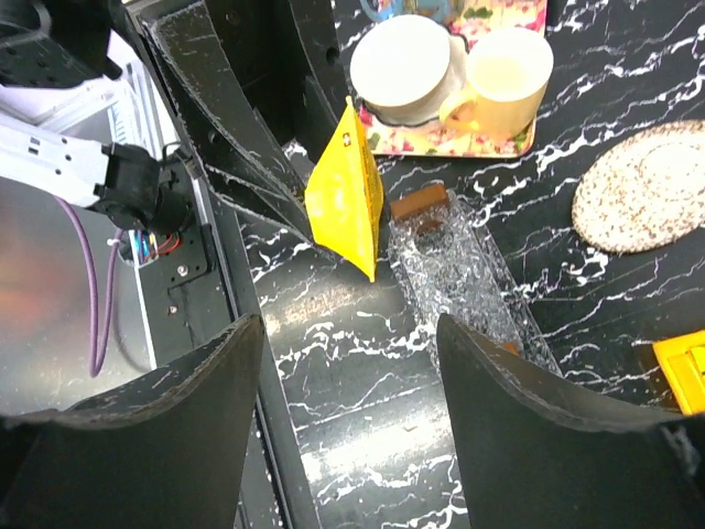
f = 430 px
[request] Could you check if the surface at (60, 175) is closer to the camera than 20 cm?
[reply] No.
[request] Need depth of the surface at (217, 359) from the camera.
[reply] 10.0 cm.
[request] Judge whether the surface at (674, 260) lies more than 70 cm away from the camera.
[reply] No.
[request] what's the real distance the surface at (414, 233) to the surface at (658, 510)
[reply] 40.3 cm.
